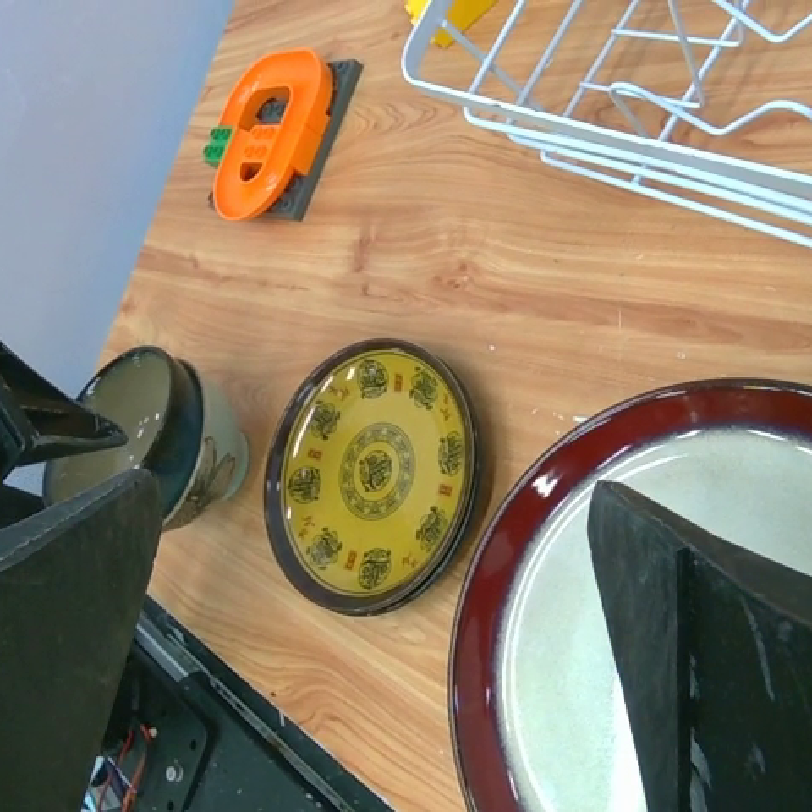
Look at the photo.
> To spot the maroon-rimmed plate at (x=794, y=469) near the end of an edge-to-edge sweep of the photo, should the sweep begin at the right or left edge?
left
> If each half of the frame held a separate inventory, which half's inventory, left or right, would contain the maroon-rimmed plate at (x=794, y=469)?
right
